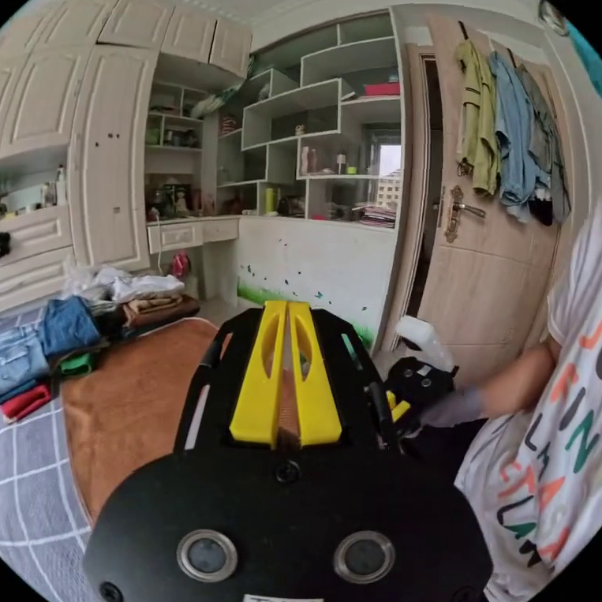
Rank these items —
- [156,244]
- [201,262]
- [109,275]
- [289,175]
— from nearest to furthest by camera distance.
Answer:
[109,275] → [156,244] → [289,175] → [201,262]

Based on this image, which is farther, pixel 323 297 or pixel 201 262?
pixel 201 262

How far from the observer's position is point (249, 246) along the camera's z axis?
6.866 feet

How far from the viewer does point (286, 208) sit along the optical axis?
188.7 centimetres

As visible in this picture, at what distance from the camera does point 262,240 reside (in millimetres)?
1975

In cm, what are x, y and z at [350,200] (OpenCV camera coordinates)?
(38.0, -75.7, 155.2)

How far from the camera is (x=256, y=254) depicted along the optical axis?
207.4 cm

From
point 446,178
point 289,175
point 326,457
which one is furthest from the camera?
point 289,175

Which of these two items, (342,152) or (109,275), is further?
(342,152)

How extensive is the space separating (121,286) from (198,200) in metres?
1.70

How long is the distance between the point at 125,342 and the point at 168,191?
1.86 meters

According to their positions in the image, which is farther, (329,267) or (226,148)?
(226,148)

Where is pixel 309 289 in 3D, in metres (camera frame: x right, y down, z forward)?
(0.072, -0.091, 1.816)

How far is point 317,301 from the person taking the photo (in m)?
1.79

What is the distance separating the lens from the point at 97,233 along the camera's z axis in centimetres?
103.1

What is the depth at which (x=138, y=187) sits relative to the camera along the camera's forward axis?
46.09 inches

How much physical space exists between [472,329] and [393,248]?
69.5 centimetres

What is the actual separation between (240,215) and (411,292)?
5.626 feet

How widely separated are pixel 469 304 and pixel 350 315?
84.9 cm

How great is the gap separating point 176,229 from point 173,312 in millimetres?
888

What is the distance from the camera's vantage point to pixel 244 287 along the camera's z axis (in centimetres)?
229.7

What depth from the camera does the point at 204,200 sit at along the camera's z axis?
7.075 feet

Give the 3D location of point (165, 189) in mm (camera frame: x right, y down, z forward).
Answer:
(-1387, -1155, 1853)
